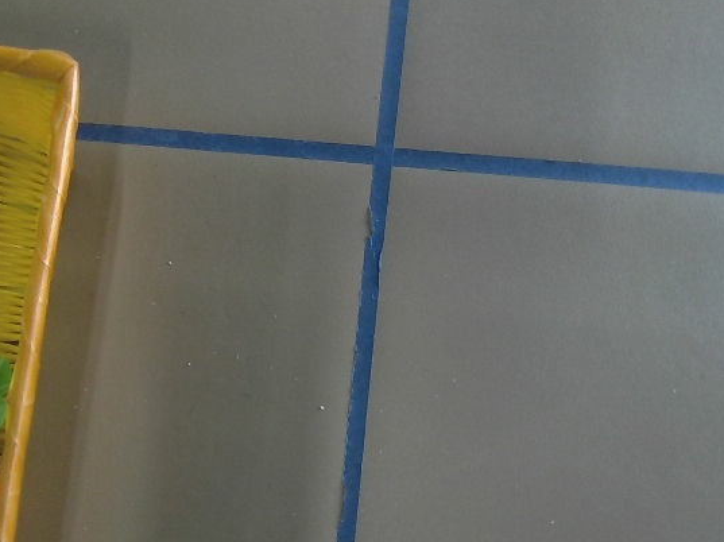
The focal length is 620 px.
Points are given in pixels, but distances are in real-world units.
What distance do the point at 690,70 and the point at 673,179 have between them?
0.059 meters

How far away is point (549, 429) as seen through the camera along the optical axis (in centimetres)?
34.2

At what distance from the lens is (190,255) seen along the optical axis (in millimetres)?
345

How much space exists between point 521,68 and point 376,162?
0.306ft

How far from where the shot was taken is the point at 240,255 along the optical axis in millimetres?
345

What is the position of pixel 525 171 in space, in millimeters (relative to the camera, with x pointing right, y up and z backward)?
(89, 54, -341)

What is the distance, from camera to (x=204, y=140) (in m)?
0.345

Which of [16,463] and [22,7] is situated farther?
[22,7]

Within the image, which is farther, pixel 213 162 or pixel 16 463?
pixel 213 162

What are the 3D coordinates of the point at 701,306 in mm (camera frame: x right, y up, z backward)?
(181, -19, -339)

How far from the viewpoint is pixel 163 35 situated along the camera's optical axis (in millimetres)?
345

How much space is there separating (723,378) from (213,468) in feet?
0.919

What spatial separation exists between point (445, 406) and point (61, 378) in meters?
0.215

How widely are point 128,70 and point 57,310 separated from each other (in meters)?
0.141

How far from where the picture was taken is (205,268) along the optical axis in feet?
1.133

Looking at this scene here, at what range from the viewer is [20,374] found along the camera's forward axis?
0.284 metres

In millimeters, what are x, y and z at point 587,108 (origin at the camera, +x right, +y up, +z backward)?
(121, 88, -339)

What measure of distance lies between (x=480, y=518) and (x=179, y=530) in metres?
0.166

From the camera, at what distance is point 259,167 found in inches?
13.56

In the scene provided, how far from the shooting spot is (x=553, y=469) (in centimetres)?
34.2
